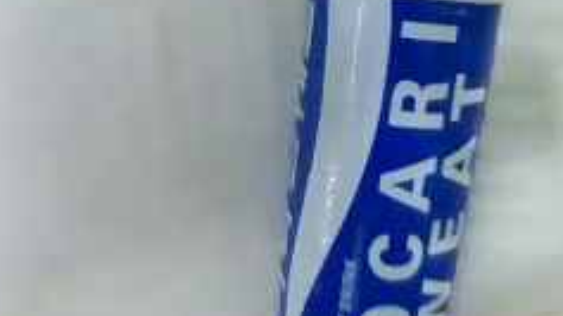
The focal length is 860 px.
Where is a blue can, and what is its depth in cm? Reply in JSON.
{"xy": [397, 39], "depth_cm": 21.6}
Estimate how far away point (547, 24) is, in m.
0.265
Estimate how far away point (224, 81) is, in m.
0.257
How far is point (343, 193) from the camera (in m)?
0.228
